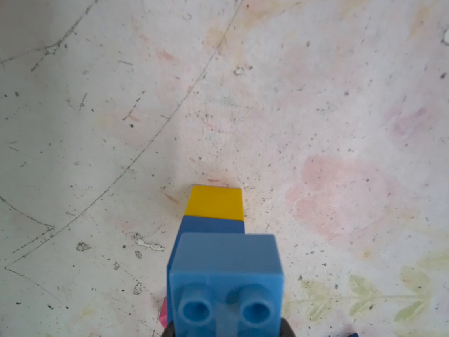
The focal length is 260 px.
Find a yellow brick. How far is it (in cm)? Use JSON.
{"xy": [217, 203], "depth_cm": 15.1}
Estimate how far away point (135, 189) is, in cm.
17.3
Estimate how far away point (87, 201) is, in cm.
17.7
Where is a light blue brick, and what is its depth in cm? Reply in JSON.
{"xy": [225, 268], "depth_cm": 7.4}
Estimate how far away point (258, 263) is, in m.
0.077
